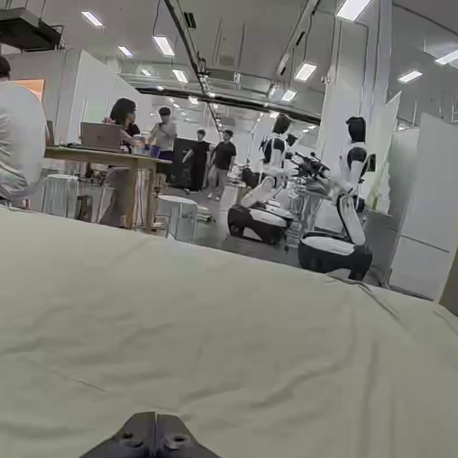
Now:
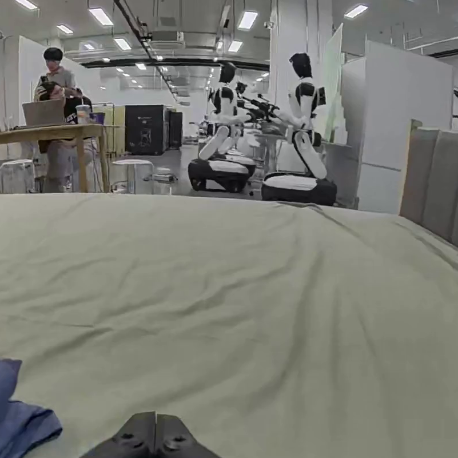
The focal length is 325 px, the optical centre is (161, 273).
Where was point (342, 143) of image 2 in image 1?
[383, 212]
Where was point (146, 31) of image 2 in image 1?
[204, 66]
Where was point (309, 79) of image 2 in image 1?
[362, 144]
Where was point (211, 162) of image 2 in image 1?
[252, 210]
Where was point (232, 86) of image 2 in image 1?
[283, 138]
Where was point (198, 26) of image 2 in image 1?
[256, 69]
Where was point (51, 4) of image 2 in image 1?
[116, 24]
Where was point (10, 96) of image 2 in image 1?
[63, 108]
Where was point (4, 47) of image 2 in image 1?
[65, 58]
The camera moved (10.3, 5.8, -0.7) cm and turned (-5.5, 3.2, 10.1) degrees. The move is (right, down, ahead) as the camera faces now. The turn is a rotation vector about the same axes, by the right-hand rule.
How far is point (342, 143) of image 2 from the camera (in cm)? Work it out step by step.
Same point in image 1: (383, 212)
Lens distortion: too large to triangulate
Estimated depth ~ 293.0 cm
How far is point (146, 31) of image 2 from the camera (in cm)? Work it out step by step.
Same point in image 1: (204, 66)
Lens distortion: too large to triangulate
Estimated depth ~ 697.2 cm
